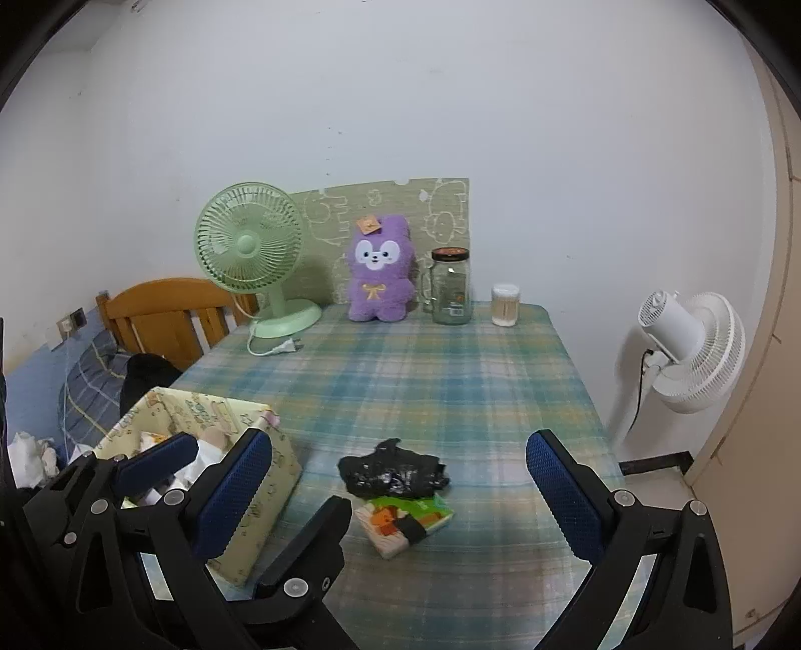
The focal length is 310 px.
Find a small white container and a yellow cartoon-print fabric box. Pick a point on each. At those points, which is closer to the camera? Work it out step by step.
Small white container: pixel (504, 308), depth ≈ 55.2 cm
Yellow cartoon-print fabric box: pixel (165, 411), depth ≈ 29.9 cm
Depths: 29.9 < 55.2
Closer to the camera: yellow cartoon-print fabric box
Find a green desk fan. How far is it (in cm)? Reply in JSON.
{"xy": [249, 233], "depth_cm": 46.7}
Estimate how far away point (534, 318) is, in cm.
58.8
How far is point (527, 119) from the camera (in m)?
0.463
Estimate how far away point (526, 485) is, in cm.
26.7
